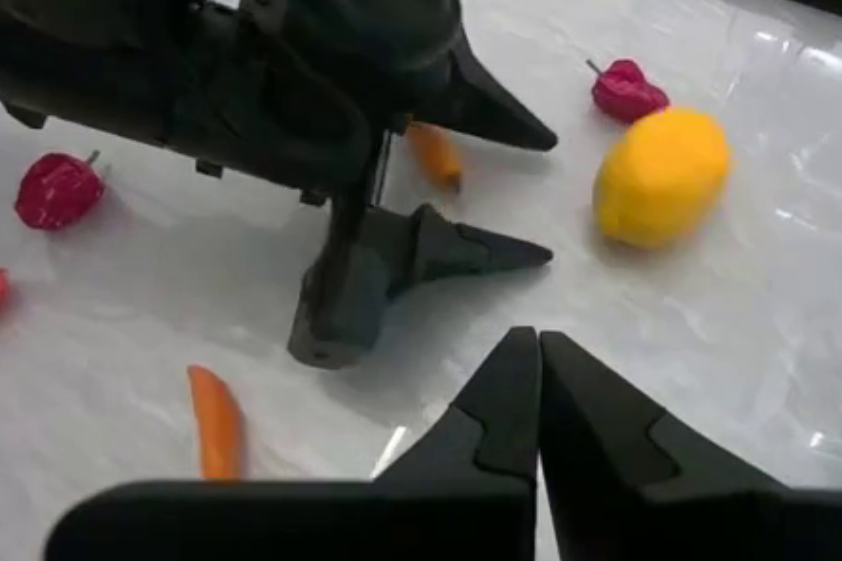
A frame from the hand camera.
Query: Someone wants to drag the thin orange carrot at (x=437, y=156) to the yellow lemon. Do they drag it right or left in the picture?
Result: right
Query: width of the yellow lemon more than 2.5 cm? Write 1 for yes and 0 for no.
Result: 1
